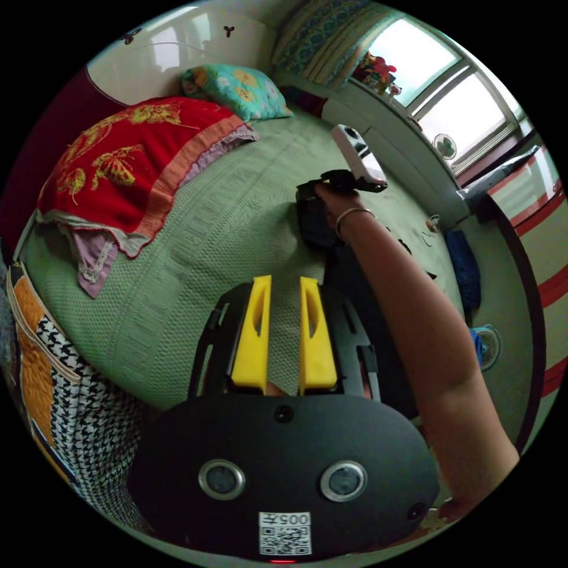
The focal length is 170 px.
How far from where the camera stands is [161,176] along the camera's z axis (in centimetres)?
27.6

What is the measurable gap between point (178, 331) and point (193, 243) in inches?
7.34

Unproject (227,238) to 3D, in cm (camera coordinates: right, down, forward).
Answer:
(-13.2, -11.4, 35.6)

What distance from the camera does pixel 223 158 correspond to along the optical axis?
438mm

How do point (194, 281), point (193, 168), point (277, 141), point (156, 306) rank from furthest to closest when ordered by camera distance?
point (277, 141) → point (193, 168) → point (194, 281) → point (156, 306)

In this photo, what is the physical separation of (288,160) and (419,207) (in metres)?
1.566

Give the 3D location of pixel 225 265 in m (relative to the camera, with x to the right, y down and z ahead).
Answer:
(-0.126, -0.049, 0.337)

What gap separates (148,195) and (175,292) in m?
0.232

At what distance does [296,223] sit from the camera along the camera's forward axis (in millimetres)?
452

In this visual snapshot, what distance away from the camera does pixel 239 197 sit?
408 mm

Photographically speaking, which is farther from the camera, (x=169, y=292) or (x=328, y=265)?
(x=328, y=265)

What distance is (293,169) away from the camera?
1.811ft

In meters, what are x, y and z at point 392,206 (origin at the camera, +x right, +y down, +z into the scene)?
(0.696, -0.526, 0.865)

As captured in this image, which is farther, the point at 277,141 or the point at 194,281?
the point at 277,141

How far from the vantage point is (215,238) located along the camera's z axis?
34.5cm

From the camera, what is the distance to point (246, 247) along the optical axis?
36.7 centimetres

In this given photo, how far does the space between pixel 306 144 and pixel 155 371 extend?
110.4 centimetres

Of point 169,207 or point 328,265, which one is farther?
point 328,265

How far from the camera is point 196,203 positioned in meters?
0.347

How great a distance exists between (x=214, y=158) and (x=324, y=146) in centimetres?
74.2

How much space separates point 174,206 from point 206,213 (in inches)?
3.33

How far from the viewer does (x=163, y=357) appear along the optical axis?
23.9 cm

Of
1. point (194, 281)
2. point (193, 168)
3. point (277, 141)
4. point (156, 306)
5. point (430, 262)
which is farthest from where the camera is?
point (430, 262)
